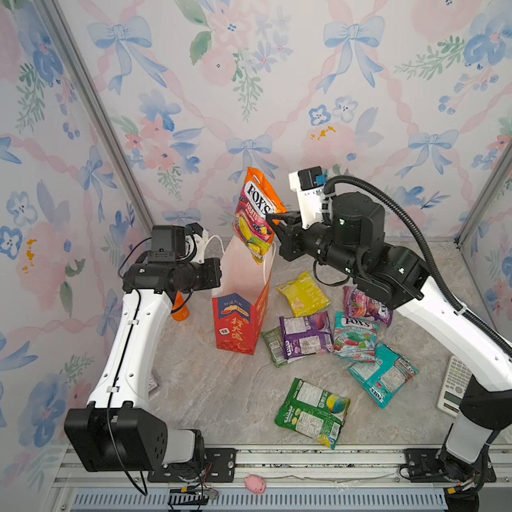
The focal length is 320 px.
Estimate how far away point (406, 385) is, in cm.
87.6
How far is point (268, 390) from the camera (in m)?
0.872
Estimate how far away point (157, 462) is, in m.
0.443
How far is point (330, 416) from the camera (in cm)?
79.9
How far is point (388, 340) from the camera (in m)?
0.973
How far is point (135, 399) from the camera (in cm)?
40.8
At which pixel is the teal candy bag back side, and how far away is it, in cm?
(382, 380), 85.7 cm
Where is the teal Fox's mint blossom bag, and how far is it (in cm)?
(353, 340), 92.5 cm
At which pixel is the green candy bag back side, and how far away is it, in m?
(318, 414), 0.799 m
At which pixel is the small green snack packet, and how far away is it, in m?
(272, 336), 0.963 m
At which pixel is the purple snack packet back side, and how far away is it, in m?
(307, 335), 0.944 m
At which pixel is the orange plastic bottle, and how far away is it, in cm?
(182, 314), 98.7 cm
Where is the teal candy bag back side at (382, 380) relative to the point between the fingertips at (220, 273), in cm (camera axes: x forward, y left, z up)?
6.6, -42.0, -28.9
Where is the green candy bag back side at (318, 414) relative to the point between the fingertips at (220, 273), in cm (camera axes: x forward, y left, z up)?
0.9, -24.4, -35.5
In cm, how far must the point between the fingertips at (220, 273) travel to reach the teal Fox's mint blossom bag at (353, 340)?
43.0
